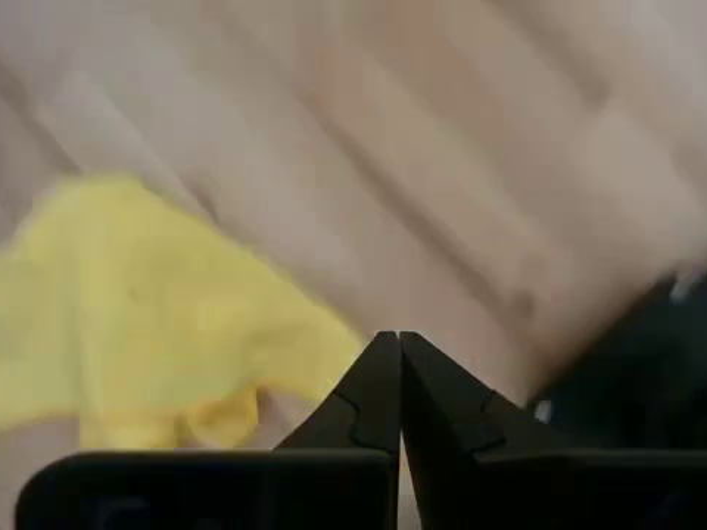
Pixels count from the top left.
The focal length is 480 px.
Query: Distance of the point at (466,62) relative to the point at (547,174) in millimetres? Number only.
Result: 87
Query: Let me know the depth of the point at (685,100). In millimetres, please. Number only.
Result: 296
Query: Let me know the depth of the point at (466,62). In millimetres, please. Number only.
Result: 299
